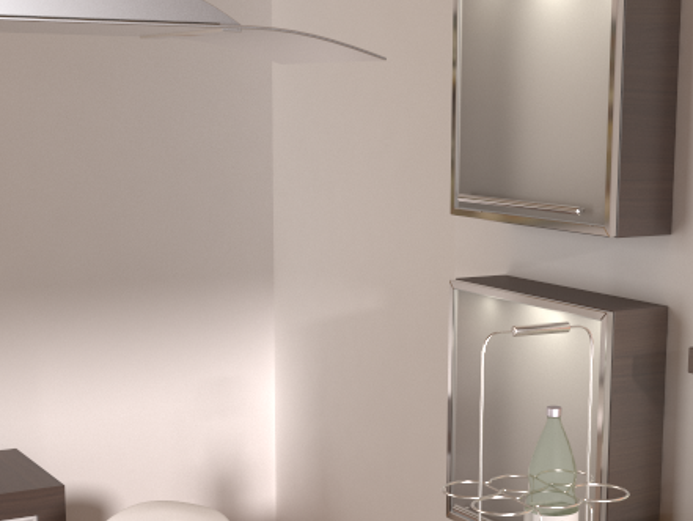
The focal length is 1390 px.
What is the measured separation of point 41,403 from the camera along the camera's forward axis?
4.58m

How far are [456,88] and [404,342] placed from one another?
110 centimetres

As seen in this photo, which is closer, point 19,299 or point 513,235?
point 513,235

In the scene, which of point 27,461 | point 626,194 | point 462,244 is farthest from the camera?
point 27,461

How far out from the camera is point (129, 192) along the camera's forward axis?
466cm

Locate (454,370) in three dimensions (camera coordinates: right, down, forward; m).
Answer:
(0.26, 0.27, 3.37)

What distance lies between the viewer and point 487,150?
10.5 feet

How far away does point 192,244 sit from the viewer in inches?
188

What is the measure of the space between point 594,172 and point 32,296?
7.45 feet

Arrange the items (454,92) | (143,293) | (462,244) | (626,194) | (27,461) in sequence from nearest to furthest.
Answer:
(626,194) < (454,92) < (462,244) < (27,461) < (143,293)

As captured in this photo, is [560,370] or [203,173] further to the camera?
[203,173]

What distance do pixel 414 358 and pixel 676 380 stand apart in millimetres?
1321

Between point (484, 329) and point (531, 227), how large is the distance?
28 cm

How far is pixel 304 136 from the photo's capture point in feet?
15.3

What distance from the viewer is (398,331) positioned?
4.20 meters

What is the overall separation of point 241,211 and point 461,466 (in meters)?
1.75

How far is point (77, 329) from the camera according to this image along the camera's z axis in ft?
15.1

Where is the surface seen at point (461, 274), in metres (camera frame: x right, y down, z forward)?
(0.30, 0.04, 3.61)

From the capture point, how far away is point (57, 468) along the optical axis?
15.2 feet

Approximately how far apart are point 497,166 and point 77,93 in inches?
72.7

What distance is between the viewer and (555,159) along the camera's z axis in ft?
9.78

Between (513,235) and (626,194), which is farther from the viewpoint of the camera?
(513,235)

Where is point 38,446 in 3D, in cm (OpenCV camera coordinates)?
(-101, 61, 458)
